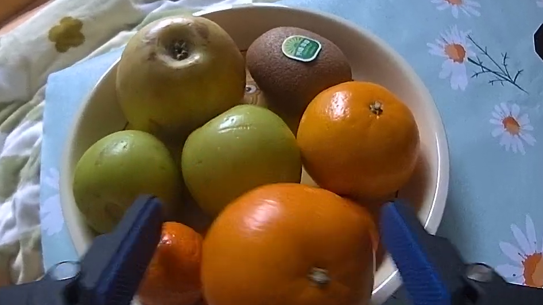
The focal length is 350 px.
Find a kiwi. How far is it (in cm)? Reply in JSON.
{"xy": [299, 63], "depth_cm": 18.6}
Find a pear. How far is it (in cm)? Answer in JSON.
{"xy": [178, 73], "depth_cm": 16.0}
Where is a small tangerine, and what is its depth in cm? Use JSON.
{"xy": [174, 264], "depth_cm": 11.8}
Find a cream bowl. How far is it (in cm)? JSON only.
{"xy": [435, 152], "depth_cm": 15.8}
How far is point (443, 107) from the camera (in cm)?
21.6
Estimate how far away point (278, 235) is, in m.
0.095
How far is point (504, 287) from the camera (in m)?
0.062
